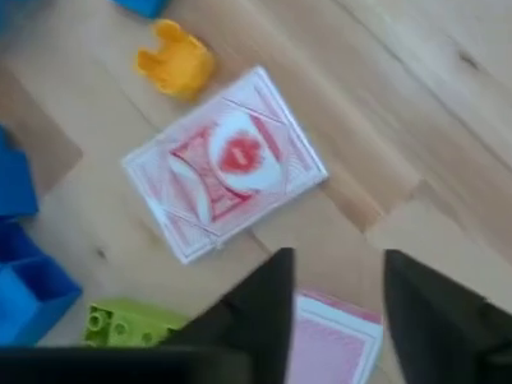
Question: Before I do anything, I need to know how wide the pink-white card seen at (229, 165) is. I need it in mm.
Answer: 90 mm wide.

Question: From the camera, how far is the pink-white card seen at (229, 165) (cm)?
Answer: Looks like 21.4 cm.

